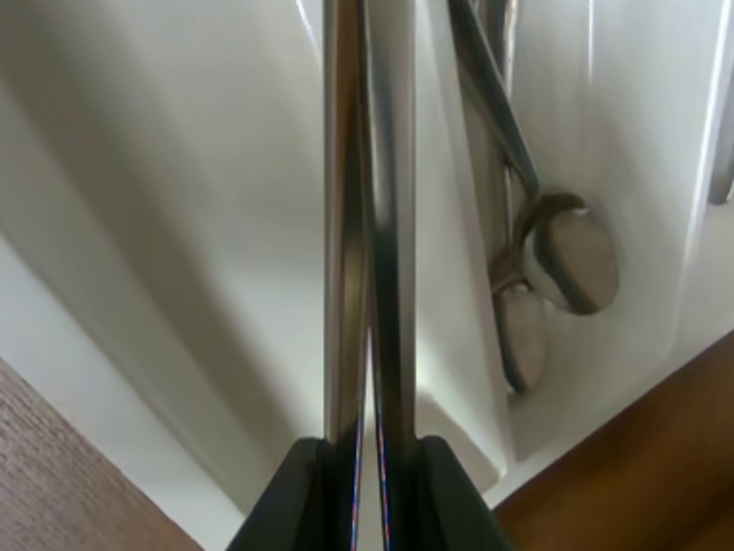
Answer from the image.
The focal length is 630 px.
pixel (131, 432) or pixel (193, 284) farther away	pixel (193, 284)
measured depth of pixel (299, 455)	3.4 inches
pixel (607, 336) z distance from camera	11.4 inches
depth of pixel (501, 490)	11.2 inches
